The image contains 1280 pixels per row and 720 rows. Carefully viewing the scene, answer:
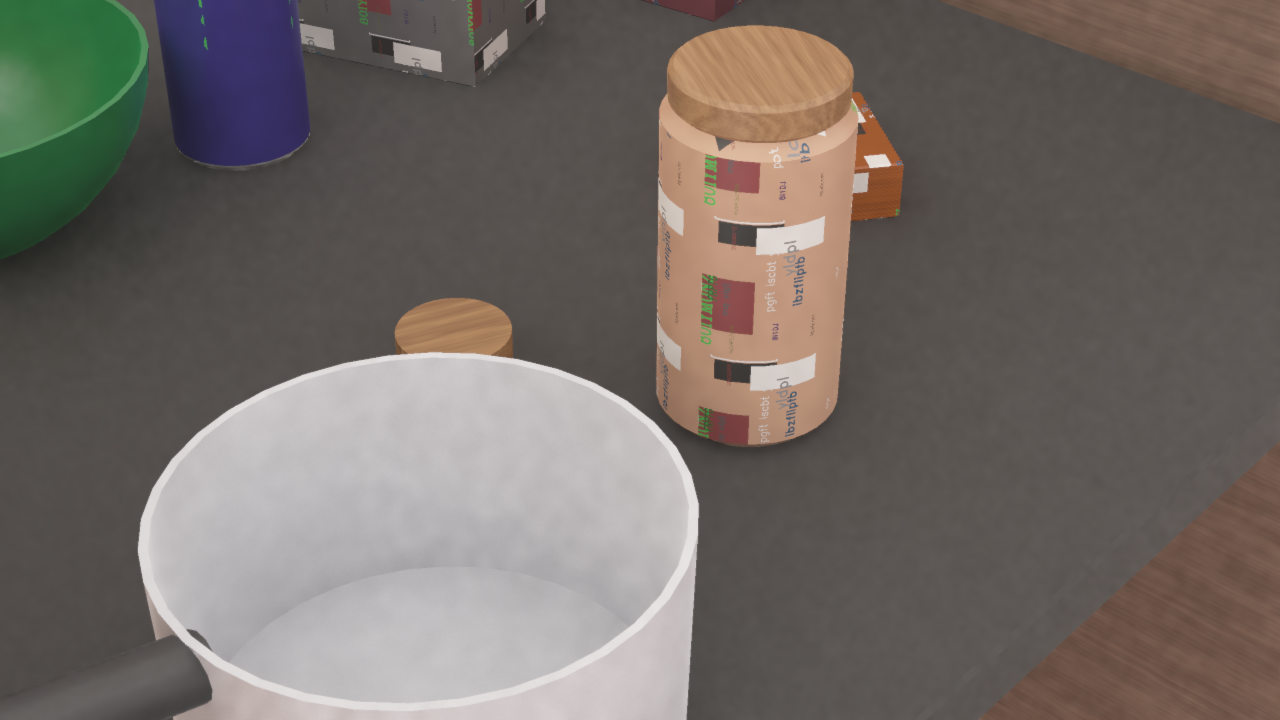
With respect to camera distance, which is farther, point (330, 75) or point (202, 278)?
point (330, 75)

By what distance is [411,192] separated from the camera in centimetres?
96.6

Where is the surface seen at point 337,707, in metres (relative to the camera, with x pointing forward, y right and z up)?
(0.555, -0.082, -0.095)

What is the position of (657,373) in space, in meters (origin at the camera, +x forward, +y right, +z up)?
(0.817, 0.007, -0.005)

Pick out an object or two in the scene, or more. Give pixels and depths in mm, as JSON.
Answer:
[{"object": "jar", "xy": [753, 233], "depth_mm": 742}]

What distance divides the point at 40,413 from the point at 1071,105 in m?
0.53

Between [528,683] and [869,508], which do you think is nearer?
[528,683]

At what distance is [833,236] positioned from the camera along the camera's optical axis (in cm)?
75.8

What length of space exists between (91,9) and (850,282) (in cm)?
38.1

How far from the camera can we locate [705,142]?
2.397 ft

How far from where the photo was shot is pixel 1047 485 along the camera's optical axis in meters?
0.79

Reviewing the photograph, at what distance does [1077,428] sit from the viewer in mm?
817

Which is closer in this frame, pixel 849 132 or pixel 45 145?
pixel 849 132

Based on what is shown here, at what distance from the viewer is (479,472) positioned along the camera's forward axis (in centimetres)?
71.6

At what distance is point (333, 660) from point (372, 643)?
1.5cm

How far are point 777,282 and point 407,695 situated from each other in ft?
0.67

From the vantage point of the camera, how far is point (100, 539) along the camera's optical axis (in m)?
0.76

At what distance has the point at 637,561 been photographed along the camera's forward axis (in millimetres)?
694
